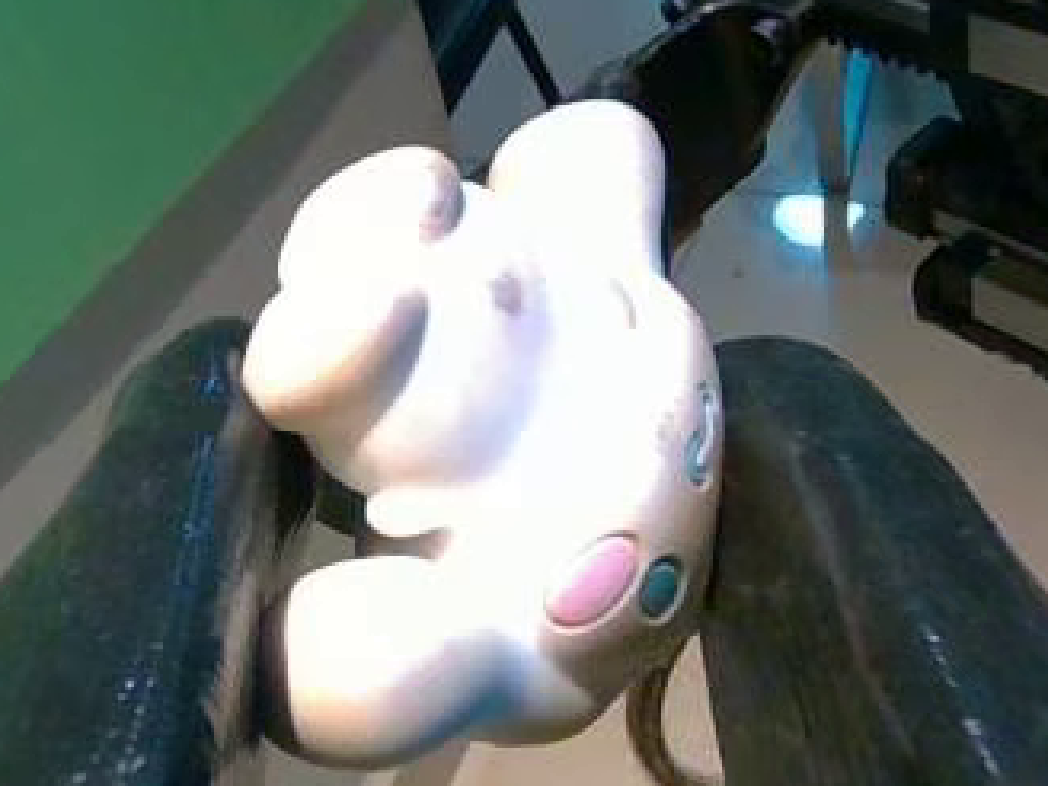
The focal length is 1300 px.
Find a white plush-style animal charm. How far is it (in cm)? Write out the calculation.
Position in the image: (484, 356)
Edges: (467, 184), (505, 742)
Apparent size = √((505 − 467)² + (742 − 184)²) = 559 px
True size ≈ 3.7 cm
Depth = focal length × true size / apparent size = 1300 × 3.7 / 559 = 8.6 cm
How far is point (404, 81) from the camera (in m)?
0.884
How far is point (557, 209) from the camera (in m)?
0.100
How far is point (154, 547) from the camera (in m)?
0.070
